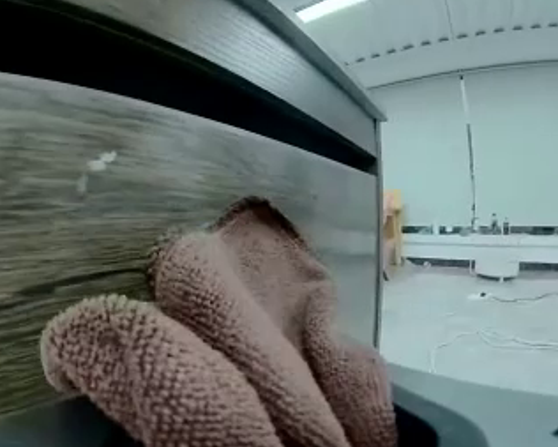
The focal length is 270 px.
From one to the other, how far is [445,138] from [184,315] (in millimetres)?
3677

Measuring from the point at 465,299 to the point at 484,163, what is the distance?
1.912 meters

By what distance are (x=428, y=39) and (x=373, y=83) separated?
919mm

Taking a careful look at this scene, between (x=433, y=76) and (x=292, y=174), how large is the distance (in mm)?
3858

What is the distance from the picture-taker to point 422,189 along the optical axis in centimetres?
310.4

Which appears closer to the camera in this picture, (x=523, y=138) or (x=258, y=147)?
(x=258, y=147)

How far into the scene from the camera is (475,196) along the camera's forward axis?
8.912 feet

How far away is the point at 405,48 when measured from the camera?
294.8 cm

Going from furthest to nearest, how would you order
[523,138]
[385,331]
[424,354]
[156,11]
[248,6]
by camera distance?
[523,138] → [385,331] → [424,354] → [248,6] → [156,11]

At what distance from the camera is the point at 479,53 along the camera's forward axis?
244.9cm

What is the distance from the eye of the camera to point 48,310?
0.069 meters

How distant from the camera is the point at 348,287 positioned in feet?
0.827

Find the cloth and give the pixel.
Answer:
(244, 387)

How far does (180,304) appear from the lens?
70 mm

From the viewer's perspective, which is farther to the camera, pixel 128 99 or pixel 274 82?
pixel 274 82

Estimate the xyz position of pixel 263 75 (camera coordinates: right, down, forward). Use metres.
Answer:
(-0.009, -0.086, 0.143)

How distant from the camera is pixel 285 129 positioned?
0.179 m

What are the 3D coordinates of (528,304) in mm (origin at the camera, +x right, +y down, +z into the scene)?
(1698, 547, 1363)
